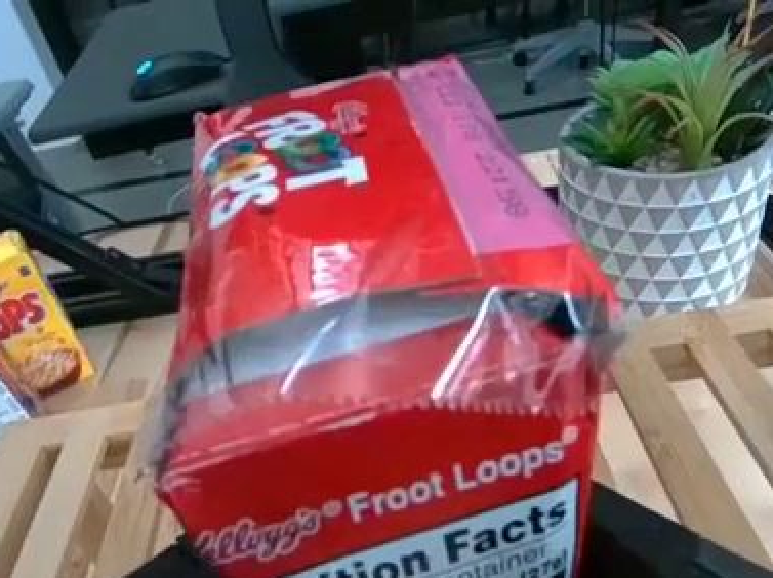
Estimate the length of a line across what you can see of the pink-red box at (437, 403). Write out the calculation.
True size: about 4.0 cm
Edge pixels: (171, 364), (595, 427)
Size in the image = sqrt((595 - 171)^2 + (427 - 364)^2) = 429 px
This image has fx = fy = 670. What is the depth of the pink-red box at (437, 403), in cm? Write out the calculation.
Distance = focal length * true size / size in the image = 670 * 4.0 / 429 = 6.2 cm
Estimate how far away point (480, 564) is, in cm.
6.9
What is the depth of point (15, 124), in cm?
150.3
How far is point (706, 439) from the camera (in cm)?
20.1
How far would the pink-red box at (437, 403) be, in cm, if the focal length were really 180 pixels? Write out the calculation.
Distance = focal length * true size / size in the image = 180 * 4.0 / 429 = 1.7 cm
